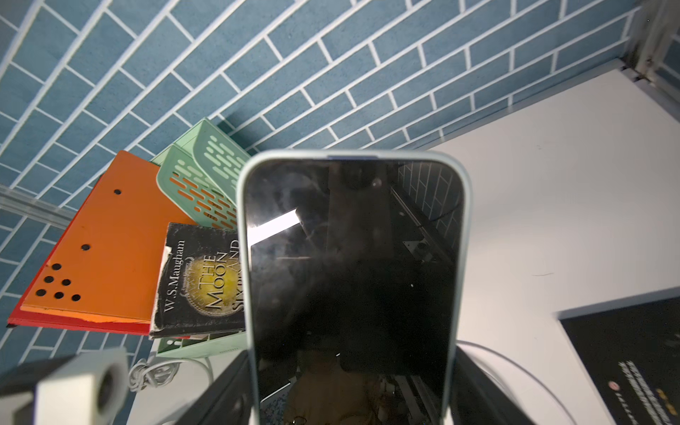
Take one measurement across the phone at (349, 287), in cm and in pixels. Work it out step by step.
Physical size ≈ 7.2 cm
Opposite edges: (243, 287), (461, 287)
Apparent size = 461 - 243 = 218 px
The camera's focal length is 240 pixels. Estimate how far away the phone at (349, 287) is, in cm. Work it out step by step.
Distance from the camera = focal length × physical size / apparent size = 240 × 7.2 / 218 = 7.9 cm
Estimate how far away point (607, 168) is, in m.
0.326
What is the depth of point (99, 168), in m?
0.506
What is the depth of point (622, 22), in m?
0.343
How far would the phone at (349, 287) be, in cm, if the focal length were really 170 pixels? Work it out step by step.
Distance from the camera = focal length × physical size / apparent size = 170 × 7.2 / 218 = 5.6 cm
